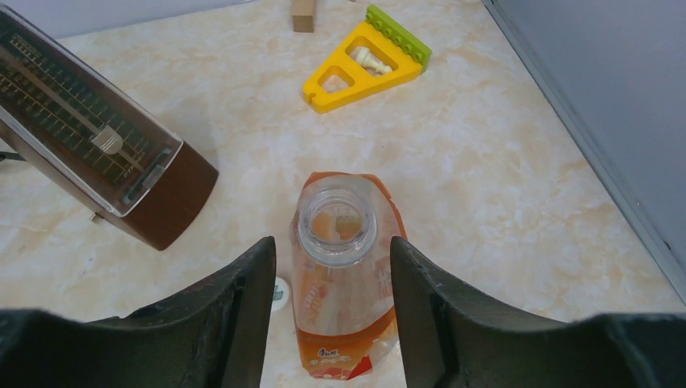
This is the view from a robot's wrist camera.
- Is the spot at pixel [379, 229] or the metronome at [89, 154] the nearer one?
1. the metronome at [89, 154] 2. the spot at pixel [379, 229]
- 2. the spot at pixel [379, 229]
- what depth is the spot at pixel [417, 261] at
1. 0.112 m 2. 0.222 m
- 1. 0.112 m
- How far into the scene is the spot at pixel [289, 183], counting from the camera?
1. 0.347 m 2. 0.696 m 3. 0.173 m 4. 1.396 m
- 1. 0.347 m
- Estimate how far from the lens the spot at pixel [70, 153] is.
1. 0.322 m 2. 0.219 m
- 2. 0.219 m
- What's the camera's distance to the spot at pixel [427, 365]?
1. 0.089 m 2. 0.175 m
- 1. 0.089 m
- Would the spot at pixel [633, 253] be farther from the viewpoint than the spot at pixel [81, 134]?
1. Yes 2. No
- 1. Yes
